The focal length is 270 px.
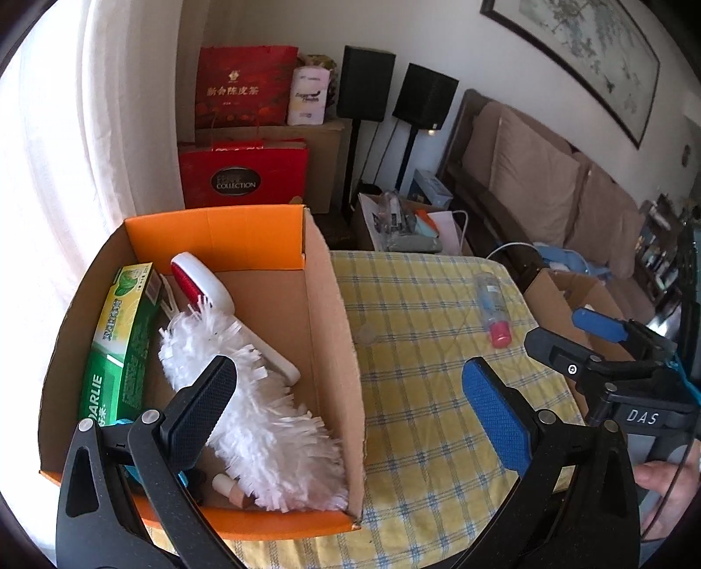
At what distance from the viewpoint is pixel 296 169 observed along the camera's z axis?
1.861ft

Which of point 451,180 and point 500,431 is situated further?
point 451,180

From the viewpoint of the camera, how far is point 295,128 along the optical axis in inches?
22.68

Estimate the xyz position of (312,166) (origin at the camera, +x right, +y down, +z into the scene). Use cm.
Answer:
(-9.4, -30.4, 66.5)

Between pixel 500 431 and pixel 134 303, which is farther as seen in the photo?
pixel 134 303

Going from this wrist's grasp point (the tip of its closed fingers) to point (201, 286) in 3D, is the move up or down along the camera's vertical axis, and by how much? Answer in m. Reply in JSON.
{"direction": "up", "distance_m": 0.030}

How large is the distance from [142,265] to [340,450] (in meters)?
0.28

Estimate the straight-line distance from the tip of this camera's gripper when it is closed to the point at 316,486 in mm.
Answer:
106

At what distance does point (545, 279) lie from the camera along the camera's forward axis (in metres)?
0.38

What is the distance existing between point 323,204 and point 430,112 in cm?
49.4

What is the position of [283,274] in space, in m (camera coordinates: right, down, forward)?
(-0.083, -0.010, 0.341)

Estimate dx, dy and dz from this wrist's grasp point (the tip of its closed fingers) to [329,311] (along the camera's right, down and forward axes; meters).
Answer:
(-0.015, -0.009, 0.100)

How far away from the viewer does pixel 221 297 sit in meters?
0.24

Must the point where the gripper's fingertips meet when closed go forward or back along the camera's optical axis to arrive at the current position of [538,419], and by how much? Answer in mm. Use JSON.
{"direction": "back", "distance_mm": 70}

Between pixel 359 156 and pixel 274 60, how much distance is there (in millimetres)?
596

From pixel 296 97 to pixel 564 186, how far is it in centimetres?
112.9

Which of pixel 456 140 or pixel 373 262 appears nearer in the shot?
pixel 373 262

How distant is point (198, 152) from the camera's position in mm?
471

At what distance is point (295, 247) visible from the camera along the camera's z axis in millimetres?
323

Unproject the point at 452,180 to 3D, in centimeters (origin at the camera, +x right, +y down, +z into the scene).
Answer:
(41.2, -39.7, 95.4)

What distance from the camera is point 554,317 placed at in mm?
351

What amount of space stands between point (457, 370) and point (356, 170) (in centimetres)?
93.7

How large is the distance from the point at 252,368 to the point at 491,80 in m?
1.29

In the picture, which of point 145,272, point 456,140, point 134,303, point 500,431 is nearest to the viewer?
point 500,431

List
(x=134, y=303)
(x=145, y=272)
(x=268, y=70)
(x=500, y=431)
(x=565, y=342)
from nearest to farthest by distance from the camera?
1. (x=500, y=431)
2. (x=565, y=342)
3. (x=134, y=303)
4. (x=145, y=272)
5. (x=268, y=70)

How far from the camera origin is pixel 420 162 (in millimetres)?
1087

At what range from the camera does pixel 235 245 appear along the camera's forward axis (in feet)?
1.00
